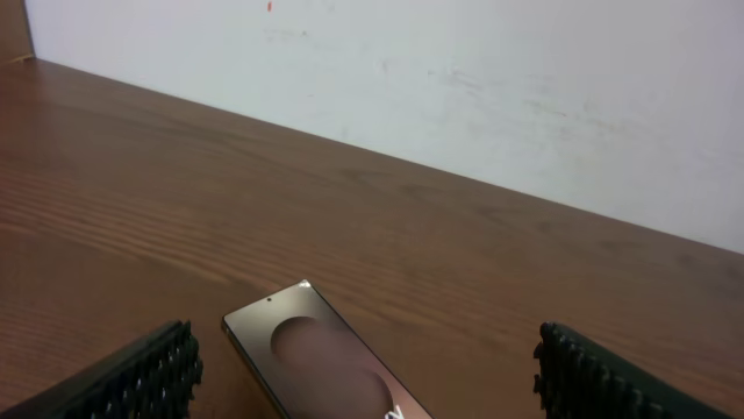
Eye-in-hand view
Operator: If the end effector should aim straight at the phone, what in-plane move is needed? A rough figure will do.
Robot: The planar move that aligns the end effector with the phone is 3 centimetres to the left and 14 centimetres down.
Operator: Robot, how far forward along the approach axis is the phone from your fingertips? A rough figure will do.
Robot: The approach-axis offset between the TCP and the phone is 10 centimetres.
